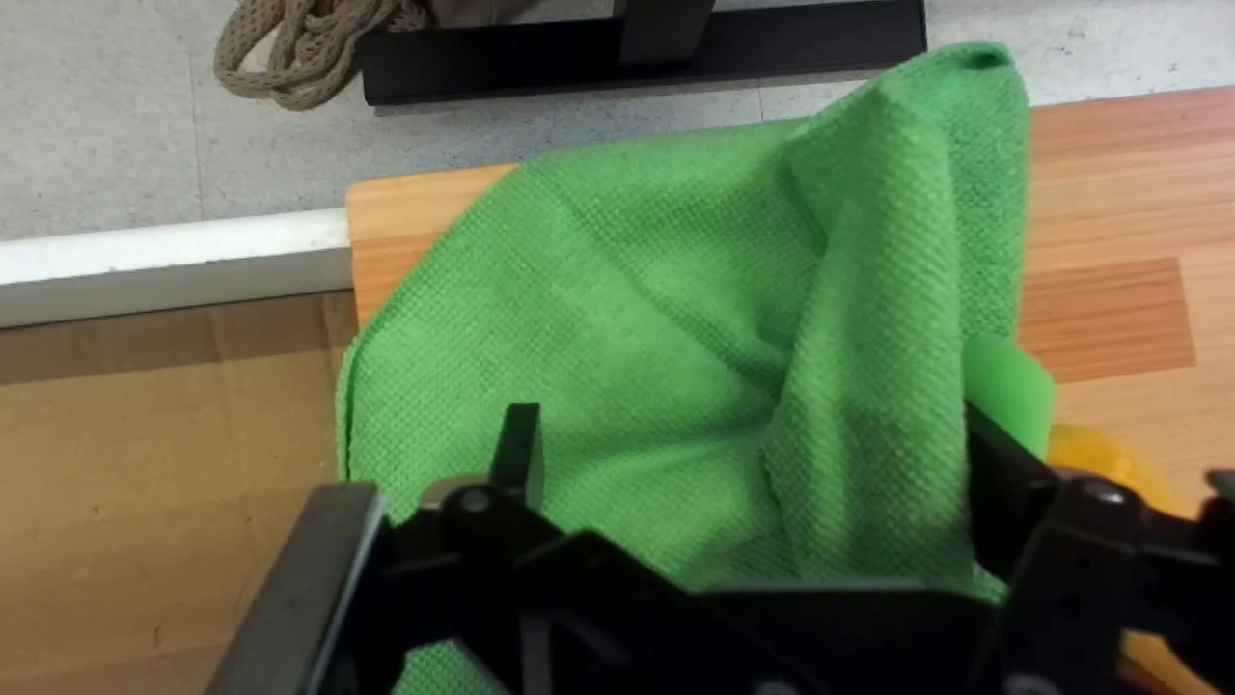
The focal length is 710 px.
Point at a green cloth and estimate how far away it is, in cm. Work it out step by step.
Location: (722, 288)
Opposite edges: (378, 313), (1014, 317)
Size in the image = sqrt((1014 - 378)^2 + (317 - 313)^2) = 636 px
Actual size: about 15.8 cm
Distance from the camera = focal length * actual size / size in the image = 710 * 15.8 / 636 = 17.6 cm
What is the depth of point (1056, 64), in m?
0.80
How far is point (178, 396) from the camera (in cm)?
27.4
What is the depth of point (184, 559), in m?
0.28
